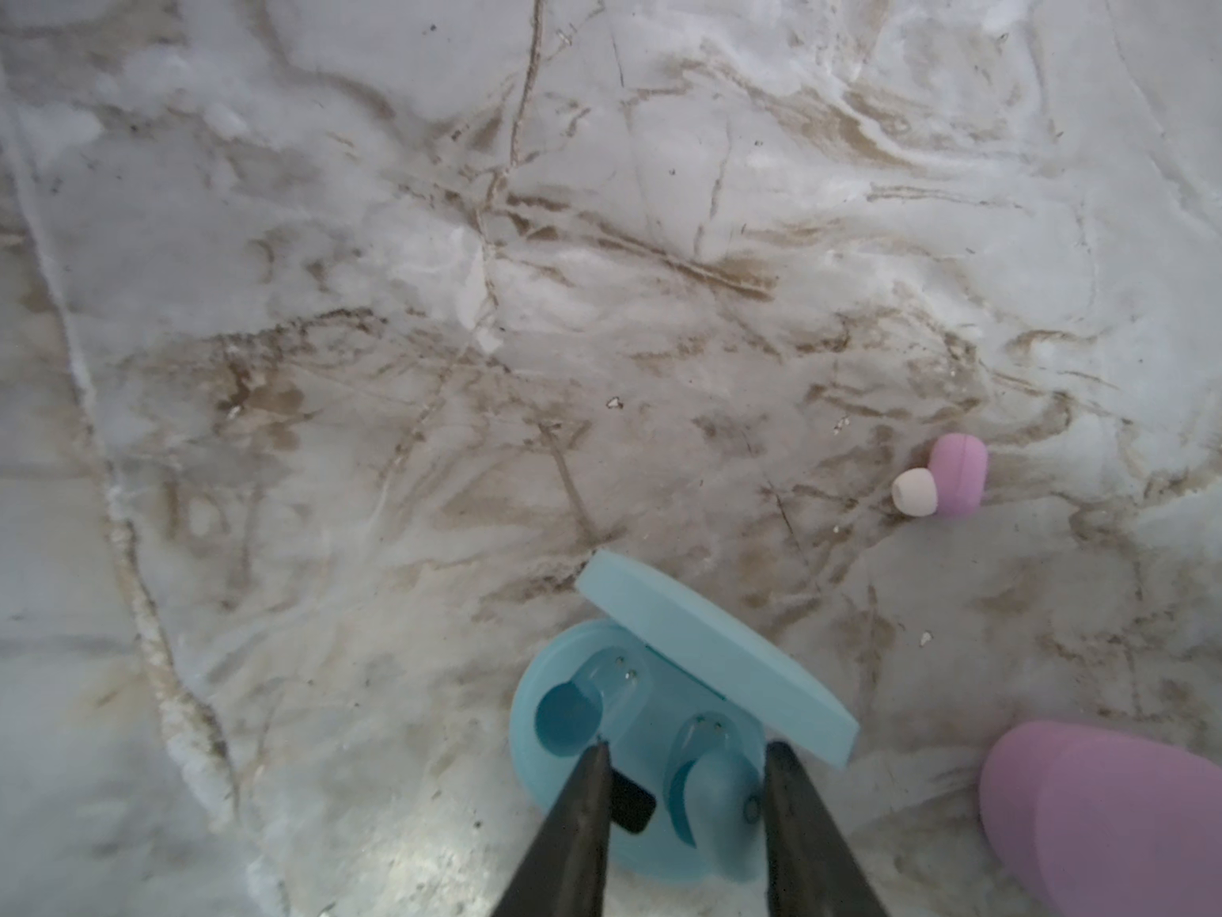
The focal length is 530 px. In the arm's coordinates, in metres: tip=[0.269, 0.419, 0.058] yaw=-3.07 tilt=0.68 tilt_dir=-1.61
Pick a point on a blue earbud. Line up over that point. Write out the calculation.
Blue earbud: pixel (712, 802)
Spot straight below the gripper: (673, 741)
Gap right in the picture: about 0.007 m
Gap up in the picture: about -0.005 m
Picture right, in the arm's axes = (cos(yaw), sin(yaw)) = (cos(-3.07), sin(-3.07)) = (-0.997, -0.072)
Picture up, in the arm's axes = (-sin(yaw), cos(yaw)) = (0.072, -0.997)
Move = gap right * picture right + gap up * picture up = 0.007 * (-0.997, -0.072) + (-0.005) * (0.072, -0.997) = (-0.007, 0.004) m
Target = tip + move = (0.269, 0.419) + (-0.007, 0.004) = (0.262, 0.423) m
Distance to move = sqrt((-0.007)^2 + 0.004^2) = 0.008 m
Lined up before moving (within 0.02 m)? 0.008 < 0.02, so yes
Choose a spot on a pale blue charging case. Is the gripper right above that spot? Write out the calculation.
Pale blue charging case: pixel (624, 740)
Spot straight below the gripper: (673, 741)
Gap right in the picture: about -0.010 m
Gap up in the picture: about 0.001 m
Picture right, in the arm's axes = (cos(yaw), sin(yaw)) = (cos(-3.07), sin(-3.07)) = (-0.997, -0.072)
Picture up, in the arm's axes = (-sin(yaw), cos(yaw)) = (0.072, -0.997)
Move = gap right * picture right + gap up * picture up = -0.010 * (-0.997, -0.072) + 0.001 * (0.072, -0.997) = (0.010, 0.000) m
Target = tip + move = (0.269, 0.419) + (0.010, 0.000) = (0.279, 0.419) m
Distance to move = sqrt(0.010^2 + 0.000^2) = 0.010 m
Lined up (within 0.02 m)? 0.010 < 0.02, so yes
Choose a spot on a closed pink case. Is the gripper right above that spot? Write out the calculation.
Closed pink case: pixel (1124, 830)
Spot straight below the gripper: (673, 741)
Gap right in the picture: about 0.100 m
Gap up in the picture: about -0.019 m
Picture right, in the arm's axes = (cos(yaw), sin(yaw)) = (cos(-3.07), sin(-3.07)) = (-0.997, -0.072)
Picture up, in the arm's axes = (-sin(yaw), cos(yaw)) = (0.072, -0.997)
Move = gap right * picture right + gap up * picture up = 0.100 * (-0.997, -0.072) + (-0.019) * (0.072, -0.997) = (-0.101, 0.012) m
Target = tip + move = (0.269, 0.419) + (-0.101, 0.012) = (0.168, 0.431) m
Distance to move = sqrt((-0.101)^2 + 0.012^2) = 0.102 m
Lined up (within 0.02 m)? 0.102 >= 0.02, so no
